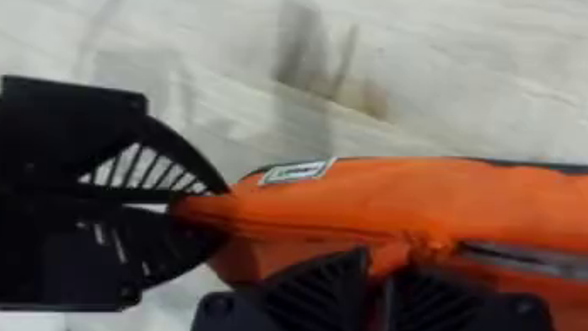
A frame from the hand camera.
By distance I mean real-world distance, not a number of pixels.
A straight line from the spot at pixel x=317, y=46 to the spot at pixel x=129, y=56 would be 13.4 cm long.
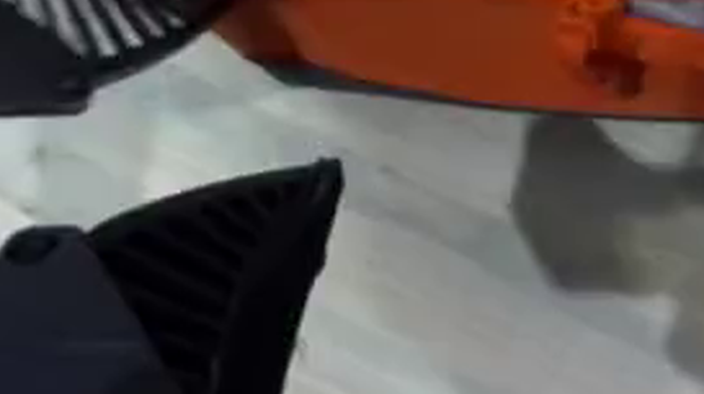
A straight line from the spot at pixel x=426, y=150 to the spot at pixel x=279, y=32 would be 8.0 cm long.
